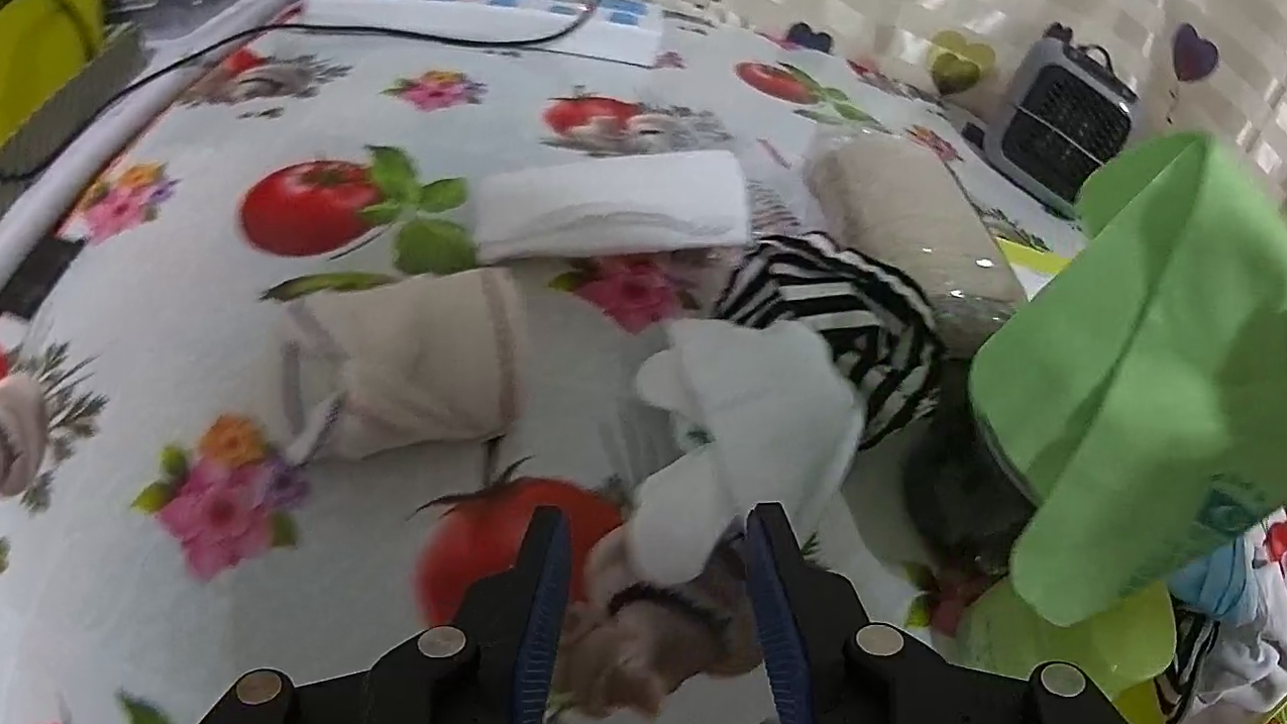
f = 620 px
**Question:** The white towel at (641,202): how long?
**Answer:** about 0.102 m

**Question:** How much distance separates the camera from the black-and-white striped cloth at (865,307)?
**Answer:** about 0.182 m

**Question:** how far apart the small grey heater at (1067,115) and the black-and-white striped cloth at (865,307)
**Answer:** about 0.396 m

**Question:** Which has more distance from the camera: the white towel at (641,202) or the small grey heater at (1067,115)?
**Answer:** the small grey heater

